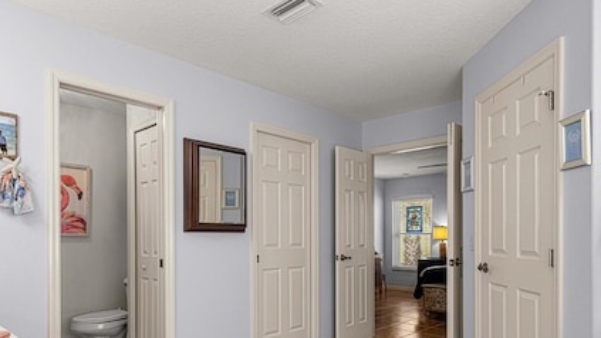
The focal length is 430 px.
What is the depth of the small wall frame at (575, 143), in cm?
206.6
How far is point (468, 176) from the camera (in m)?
3.332
